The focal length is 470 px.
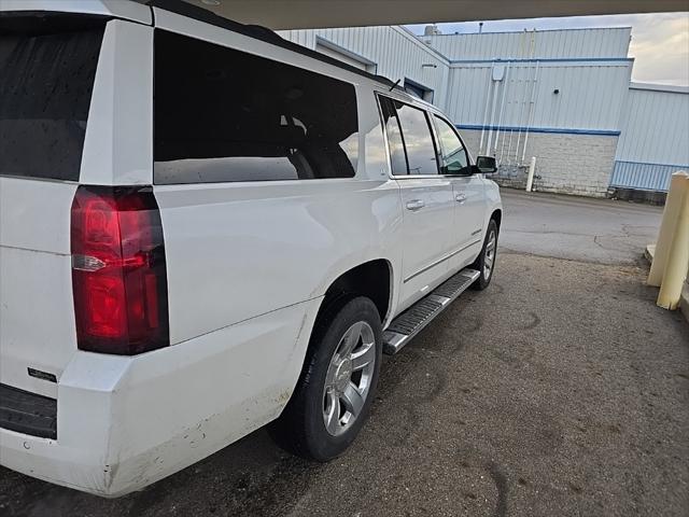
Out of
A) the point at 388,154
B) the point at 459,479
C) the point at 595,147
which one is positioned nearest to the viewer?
the point at 459,479

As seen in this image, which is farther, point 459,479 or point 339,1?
point 339,1

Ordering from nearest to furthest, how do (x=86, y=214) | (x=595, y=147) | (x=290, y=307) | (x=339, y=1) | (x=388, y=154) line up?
(x=86, y=214) → (x=290, y=307) → (x=388, y=154) → (x=339, y=1) → (x=595, y=147)

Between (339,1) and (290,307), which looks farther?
(339,1)

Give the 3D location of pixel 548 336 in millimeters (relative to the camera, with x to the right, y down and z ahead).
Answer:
(1968, 753, 4539)

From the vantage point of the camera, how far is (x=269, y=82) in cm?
203

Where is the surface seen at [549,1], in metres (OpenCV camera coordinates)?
(2.17, -2.72, 4.98)

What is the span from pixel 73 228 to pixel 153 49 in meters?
0.64

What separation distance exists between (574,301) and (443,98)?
55.5 ft

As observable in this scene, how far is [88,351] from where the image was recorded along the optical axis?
1470 millimetres

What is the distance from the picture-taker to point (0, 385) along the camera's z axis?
1.66 meters

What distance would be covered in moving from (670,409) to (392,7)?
502cm

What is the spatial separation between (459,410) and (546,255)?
5.89m

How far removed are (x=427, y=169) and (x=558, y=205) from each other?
14190 mm

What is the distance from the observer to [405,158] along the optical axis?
3291 millimetres

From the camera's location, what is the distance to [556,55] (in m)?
20.0

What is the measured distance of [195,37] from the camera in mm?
1687

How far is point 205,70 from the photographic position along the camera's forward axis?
1720 mm

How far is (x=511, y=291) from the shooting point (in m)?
5.94

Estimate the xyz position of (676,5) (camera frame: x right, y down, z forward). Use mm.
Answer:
(3424, -2602, 4852)

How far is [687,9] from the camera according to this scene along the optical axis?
16.0 ft

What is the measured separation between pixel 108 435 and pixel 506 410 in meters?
2.57

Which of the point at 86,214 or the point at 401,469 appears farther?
the point at 401,469
